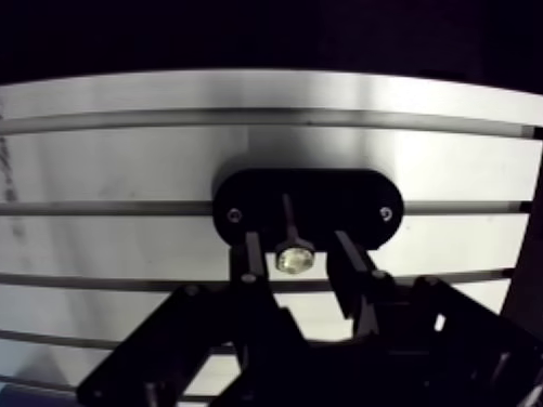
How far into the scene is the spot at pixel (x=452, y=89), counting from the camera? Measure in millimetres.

About 211 millimetres.

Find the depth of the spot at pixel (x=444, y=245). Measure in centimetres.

It's roughly 24.6 centimetres from the lens.

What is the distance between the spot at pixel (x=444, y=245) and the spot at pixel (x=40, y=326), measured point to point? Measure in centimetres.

I'd say 27.3 centimetres.

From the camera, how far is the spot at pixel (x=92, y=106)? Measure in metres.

It's roughly 0.198 metres from the lens.

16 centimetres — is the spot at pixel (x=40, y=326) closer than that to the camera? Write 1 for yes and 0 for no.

0

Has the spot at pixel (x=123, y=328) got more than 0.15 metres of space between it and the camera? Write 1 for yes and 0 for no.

1

